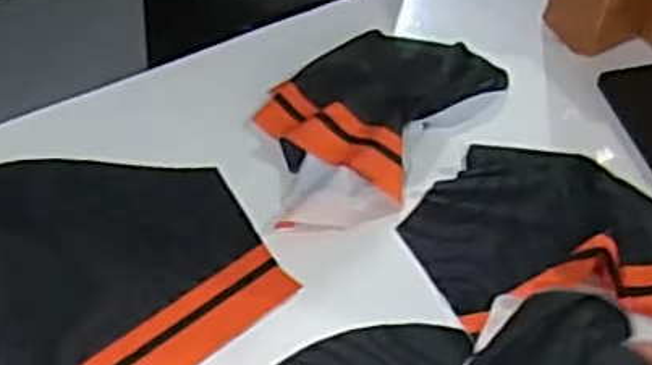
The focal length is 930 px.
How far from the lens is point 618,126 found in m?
0.945

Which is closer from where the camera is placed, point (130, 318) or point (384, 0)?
point (130, 318)

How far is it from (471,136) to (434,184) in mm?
70

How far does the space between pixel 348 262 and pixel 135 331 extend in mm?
193

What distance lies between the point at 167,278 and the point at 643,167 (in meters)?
0.467

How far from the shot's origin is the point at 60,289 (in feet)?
2.579

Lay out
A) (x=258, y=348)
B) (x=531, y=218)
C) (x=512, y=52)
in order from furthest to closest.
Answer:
1. (x=512, y=52)
2. (x=531, y=218)
3. (x=258, y=348)

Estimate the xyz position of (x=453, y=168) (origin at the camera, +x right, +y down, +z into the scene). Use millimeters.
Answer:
(120, -13, 883)

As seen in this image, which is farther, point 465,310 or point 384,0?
point 384,0

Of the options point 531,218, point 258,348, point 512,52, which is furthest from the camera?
point 512,52

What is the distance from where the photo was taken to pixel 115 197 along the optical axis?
0.863m

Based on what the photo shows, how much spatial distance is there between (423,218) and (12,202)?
0.379 metres

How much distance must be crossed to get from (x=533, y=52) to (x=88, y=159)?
476 mm

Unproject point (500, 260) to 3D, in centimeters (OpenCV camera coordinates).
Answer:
(15.3, 6.9, 82.7)

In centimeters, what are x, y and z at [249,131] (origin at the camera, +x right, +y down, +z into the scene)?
(-7.4, -4.9, 89.4)

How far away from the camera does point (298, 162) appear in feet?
2.835

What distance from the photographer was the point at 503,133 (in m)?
0.915

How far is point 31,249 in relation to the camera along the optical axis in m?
0.809

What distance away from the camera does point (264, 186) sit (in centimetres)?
85.1

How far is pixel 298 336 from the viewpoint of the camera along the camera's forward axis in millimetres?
761

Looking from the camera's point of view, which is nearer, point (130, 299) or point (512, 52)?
point (130, 299)

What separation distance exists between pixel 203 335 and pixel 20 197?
0.232 m

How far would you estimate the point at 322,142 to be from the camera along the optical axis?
864 mm
